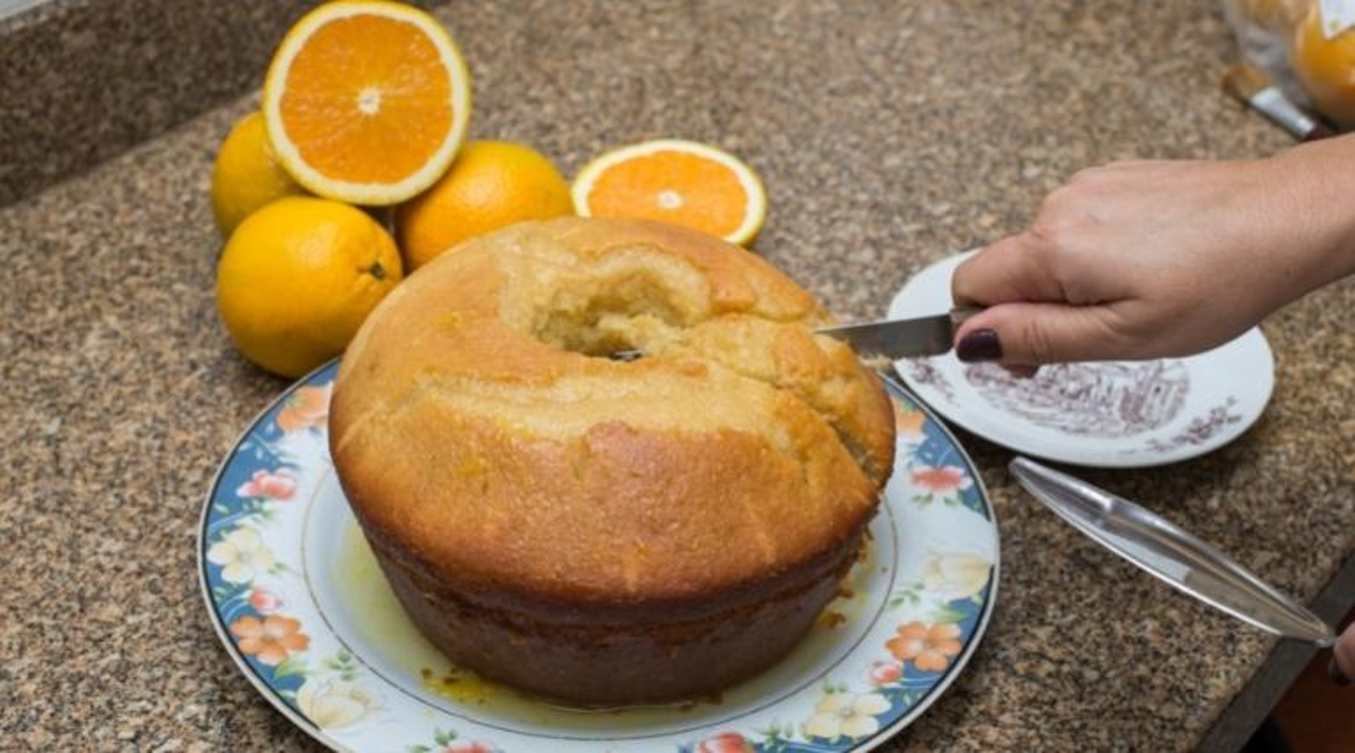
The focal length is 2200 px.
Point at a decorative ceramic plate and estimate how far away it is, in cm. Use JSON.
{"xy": [1091, 395], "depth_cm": 100.0}
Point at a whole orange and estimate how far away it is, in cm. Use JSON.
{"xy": [480, 200], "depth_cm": 97.9}
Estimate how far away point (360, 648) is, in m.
0.827
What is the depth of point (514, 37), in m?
1.276
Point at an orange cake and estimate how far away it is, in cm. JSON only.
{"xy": [611, 457], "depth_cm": 77.8}
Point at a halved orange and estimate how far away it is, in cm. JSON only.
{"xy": [674, 187], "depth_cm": 107.8}
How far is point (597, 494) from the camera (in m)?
0.774
